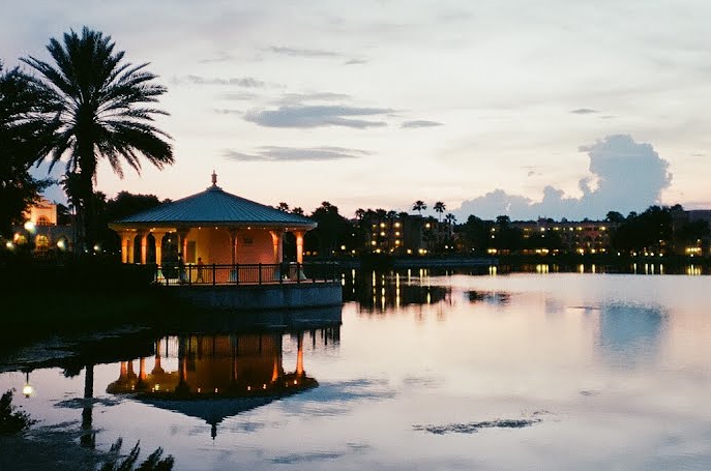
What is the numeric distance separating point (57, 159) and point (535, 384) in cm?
3073

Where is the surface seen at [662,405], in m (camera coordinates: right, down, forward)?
(6.43, 3.55, 18.57)

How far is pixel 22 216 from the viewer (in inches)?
1458

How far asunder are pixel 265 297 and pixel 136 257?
1516 cm

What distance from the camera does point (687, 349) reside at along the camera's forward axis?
2940 centimetres

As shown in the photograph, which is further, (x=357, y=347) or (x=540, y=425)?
(x=357, y=347)

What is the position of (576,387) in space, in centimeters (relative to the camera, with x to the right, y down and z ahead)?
(521, 358, 2097)

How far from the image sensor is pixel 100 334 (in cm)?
3007

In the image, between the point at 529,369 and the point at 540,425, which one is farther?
the point at 529,369

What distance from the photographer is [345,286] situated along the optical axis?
262 ft

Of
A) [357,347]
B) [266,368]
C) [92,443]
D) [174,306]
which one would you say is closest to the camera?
[92,443]

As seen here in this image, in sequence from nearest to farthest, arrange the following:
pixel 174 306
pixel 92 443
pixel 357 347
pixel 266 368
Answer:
1. pixel 92 443
2. pixel 266 368
3. pixel 357 347
4. pixel 174 306

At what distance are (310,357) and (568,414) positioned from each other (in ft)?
33.4

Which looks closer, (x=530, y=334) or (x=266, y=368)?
(x=266, y=368)

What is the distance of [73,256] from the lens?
4555 centimetres

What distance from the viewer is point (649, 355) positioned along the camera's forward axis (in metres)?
27.6

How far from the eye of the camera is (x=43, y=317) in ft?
101

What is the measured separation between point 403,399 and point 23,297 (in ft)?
63.4

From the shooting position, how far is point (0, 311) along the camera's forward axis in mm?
30216

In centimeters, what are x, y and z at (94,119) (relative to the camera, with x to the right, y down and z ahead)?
(-1293, -576, 4508)

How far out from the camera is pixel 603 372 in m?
23.6

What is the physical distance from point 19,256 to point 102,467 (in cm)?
3846

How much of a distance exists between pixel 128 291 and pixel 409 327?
40.2ft
